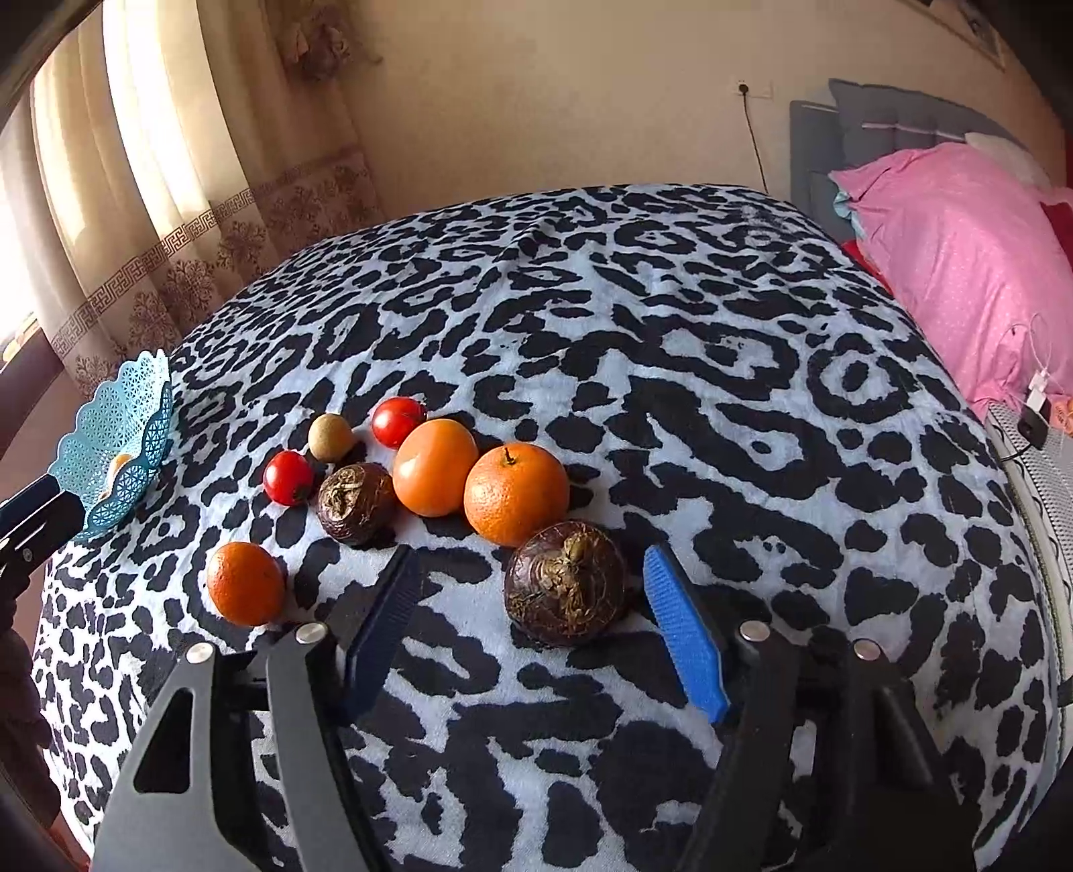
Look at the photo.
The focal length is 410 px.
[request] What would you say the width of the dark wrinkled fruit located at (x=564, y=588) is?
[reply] Approx. 4.1 cm.
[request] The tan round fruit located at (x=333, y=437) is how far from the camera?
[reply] Approx. 20.2 cm.
